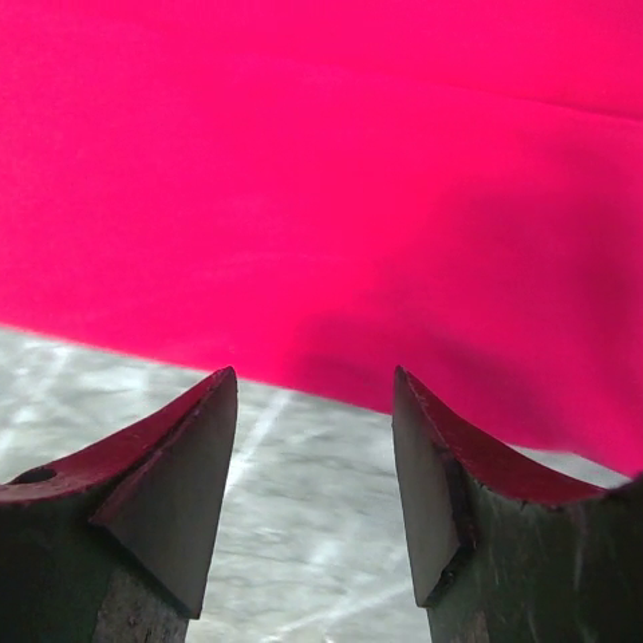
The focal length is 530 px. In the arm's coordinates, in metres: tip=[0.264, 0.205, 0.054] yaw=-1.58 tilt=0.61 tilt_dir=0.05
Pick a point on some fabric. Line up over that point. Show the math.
Fabric: at (482, 194)
Spot straight below the gripper: (322, 338)
Offset right in the picture ≈ 0.055 m
Offset up in the picture ≈ 0.052 m
Picture right, in the arm's axes = (cos(yaw), sin(yaw)) = (cos(-1.58), sin(-1.58)) = (-0.009, -1.000)
Picture up, in the arm's axes = (-sin(yaw), cos(yaw)) = (1.000, -0.009)
Move = offset right × picture right + offset up × picture up = 0.055 × (-0.009, -1.000) + 0.052 × (1.000, -0.009) = (0.052, -0.055) m
Goal = tip + move = (0.264, 0.205) + (0.052, -0.055) = (0.316, 0.150) m
Distance to move = √(0.052² + (-0.055)²) = 0.076 m
Lined up before moving (within 0.02 m)? 0.076 ≥ 0.02, so no
